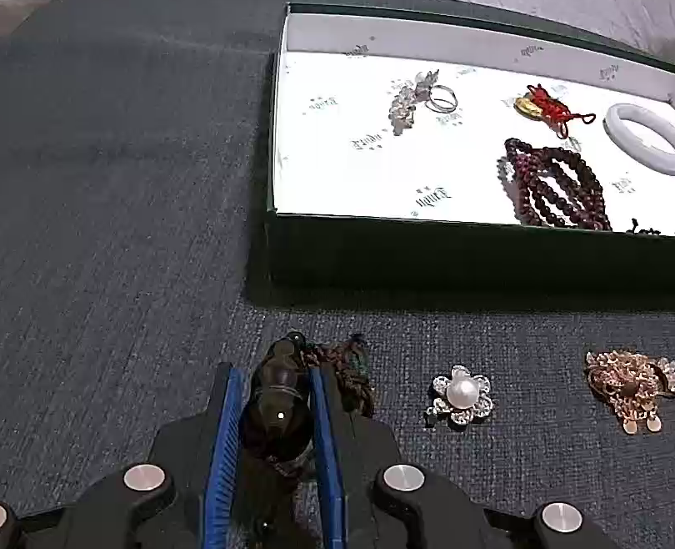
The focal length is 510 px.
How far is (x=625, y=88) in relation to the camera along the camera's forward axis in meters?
0.343

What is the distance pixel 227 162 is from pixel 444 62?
18.5 cm

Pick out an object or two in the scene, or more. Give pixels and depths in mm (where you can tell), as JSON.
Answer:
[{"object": "rose-gold brooch", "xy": [632, 381], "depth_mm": 163}, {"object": "dark beaded pendant", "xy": [277, 413], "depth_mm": 107}, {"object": "white bangle", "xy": [648, 133]}, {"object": "green tray", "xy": [525, 260], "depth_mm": 179}, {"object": "pearl flower brooch", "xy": [461, 394], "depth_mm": 157}]

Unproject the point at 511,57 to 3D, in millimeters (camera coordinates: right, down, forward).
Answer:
(127, -150, 327)

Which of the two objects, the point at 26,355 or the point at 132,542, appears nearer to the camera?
the point at 132,542

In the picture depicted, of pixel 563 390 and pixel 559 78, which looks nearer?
pixel 563 390

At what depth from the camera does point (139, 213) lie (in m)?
0.204

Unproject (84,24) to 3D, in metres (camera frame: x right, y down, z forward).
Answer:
(-0.219, -0.222, 0.377)

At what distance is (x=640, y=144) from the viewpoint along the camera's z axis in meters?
0.274

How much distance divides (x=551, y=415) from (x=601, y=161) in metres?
0.176

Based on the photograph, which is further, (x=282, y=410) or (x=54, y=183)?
(x=54, y=183)

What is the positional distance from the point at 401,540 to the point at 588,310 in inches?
6.24

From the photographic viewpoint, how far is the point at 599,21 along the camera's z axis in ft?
1.625

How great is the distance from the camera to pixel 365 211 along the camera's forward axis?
217 mm

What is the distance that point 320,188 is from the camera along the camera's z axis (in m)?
0.223

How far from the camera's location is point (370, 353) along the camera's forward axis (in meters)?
0.171

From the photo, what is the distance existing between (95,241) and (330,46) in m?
0.210

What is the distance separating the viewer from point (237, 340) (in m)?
0.168
